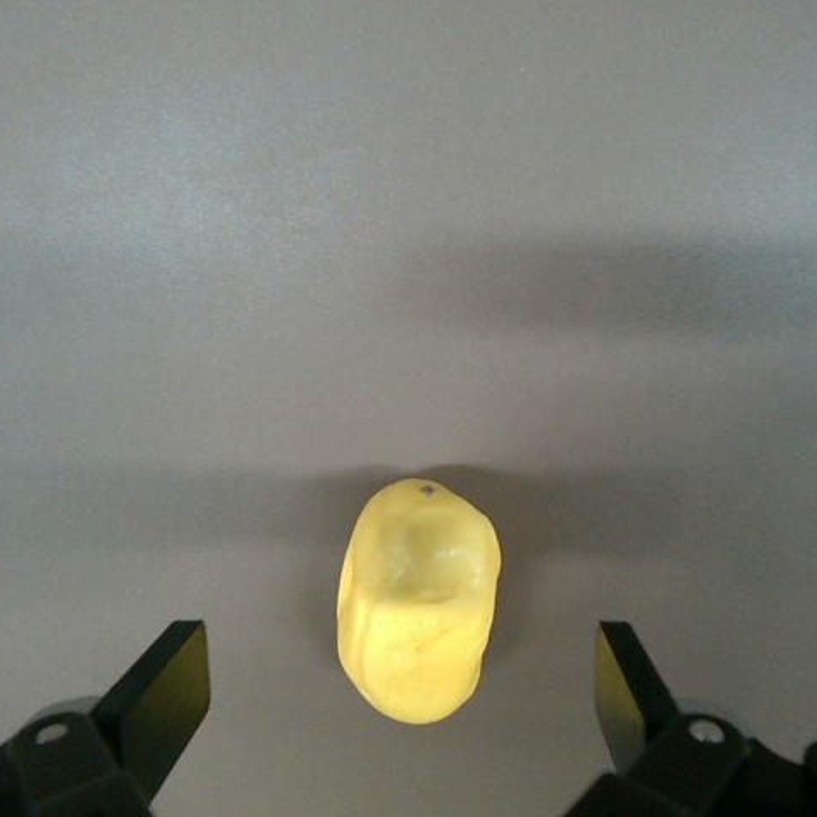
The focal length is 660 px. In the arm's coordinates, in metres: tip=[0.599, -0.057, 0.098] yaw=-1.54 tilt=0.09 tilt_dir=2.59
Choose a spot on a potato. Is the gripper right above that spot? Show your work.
Potato: pixel (417, 599)
Spot straight below the gripper: (420, 581)
Offset right in the image ≈ 0.000 m
Offset up in the image ≈ -0.005 m
Image right, in the arm's axes = (cos(yaw), sin(yaw)) = (cos(-1.54), sin(-1.54)) = (0.031, -1.000)
Image up, in the arm's axes = (-sin(yaw), cos(yaw)) = (1.000, 0.031)
Move = offset right × image right + offset up × image up = 0.000 × (0.031, -1.000) + (-0.005) × (1.000, 0.031) = (-0.005, 0.000) m
New position = tip + move = (0.599, -0.057) + (-0.005, 0.000) = (0.594, -0.057) m
Length of the move = √((-0.005)² + 0.000²) = 0.005 m
Lined up (within 0.02 m)? 0.005 < 0.02, so yes
